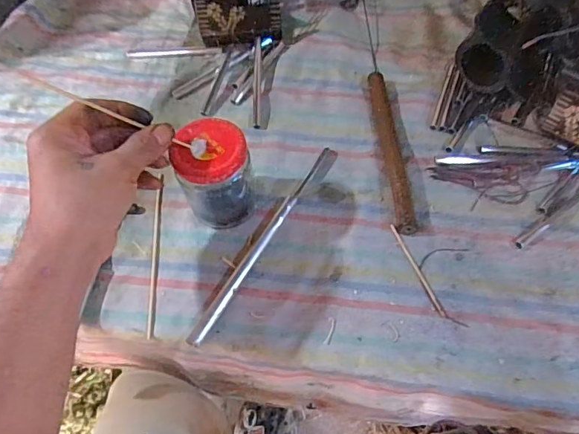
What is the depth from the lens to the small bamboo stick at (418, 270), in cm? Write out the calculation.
Opposite edges: (390, 225), (444, 318)
Real span across the line of sight ~ 10.1 cm
Span in pixels = sqrt((444 - 390)**2 + (318 - 225)**2) = 108 px
Focal length ~ 450 px
Distance = focal length * real span / span in pixels = 450 * 10.1 / 108 = 42.1 cm
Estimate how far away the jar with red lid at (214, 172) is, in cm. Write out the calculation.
Opposite edges: (212, 117), (212, 227)
Real span across the line of sight ~ 10.3 cm
Span in pixels = 227 - 117 = 110 px
Distance = focal length * real span / span in pixels = 450 * 10.3 / 110 = 42.1 cm
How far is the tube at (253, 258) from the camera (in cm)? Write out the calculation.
Opposite edges: (332, 150), (189, 343)
Real span across the line of sight ~ 23.0 cm
Span in pixels = sqrt((332 - 189)**2 + (343 - 150)**2) = 240 px
Distance = focal length * real span / span in pixels = 450 * 23.0 / 240 = 43.1 cm
